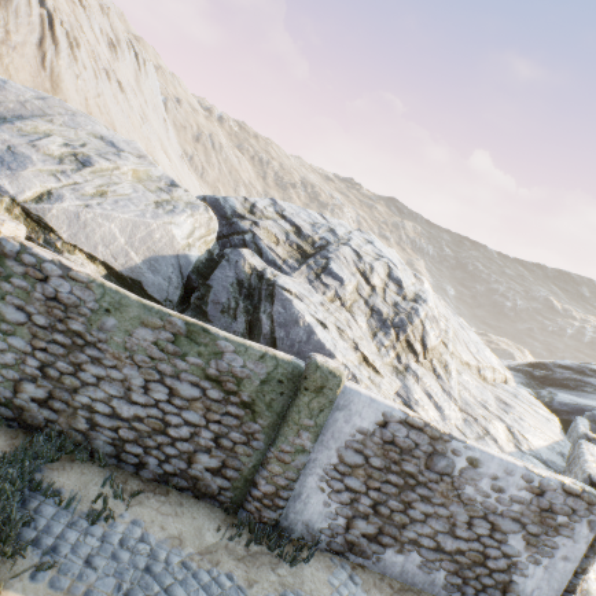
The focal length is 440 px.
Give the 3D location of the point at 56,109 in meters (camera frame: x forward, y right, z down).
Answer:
(13.98, -7.71, -6.06)

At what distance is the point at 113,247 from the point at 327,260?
7.98 m

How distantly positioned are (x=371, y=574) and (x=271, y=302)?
231 inches

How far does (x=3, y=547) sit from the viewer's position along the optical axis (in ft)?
18.4

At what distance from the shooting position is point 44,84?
3031 centimetres

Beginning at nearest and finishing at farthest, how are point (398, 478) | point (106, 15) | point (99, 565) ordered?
1. point (99, 565)
2. point (398, 478)
3. point (106, 15)

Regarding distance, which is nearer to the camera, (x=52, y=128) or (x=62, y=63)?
(x=52, y=128)

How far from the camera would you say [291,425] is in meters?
7.76

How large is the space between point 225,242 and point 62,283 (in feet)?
25.2

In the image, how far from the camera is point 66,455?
25.4 ft

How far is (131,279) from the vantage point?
10385 millimetres

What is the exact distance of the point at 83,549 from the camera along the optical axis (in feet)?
20.1

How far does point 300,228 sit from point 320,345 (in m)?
8.85

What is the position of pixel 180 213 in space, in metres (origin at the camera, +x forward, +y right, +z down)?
(11.65, -3.12, -2.26)

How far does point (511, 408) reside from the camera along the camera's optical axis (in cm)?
1606

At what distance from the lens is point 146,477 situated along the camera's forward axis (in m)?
8.05

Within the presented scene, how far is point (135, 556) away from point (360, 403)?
415cm

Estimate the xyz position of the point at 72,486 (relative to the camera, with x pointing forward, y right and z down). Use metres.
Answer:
(7.12, -3.59, 2.99)

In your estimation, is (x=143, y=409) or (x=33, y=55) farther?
(x=33, y=55)

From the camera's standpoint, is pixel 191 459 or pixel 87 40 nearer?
pixel 191 459

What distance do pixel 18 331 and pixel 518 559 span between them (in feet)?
32.7

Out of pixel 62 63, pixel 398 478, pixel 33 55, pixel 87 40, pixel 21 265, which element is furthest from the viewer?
pixel 87 40

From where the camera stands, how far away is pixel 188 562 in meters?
6.69
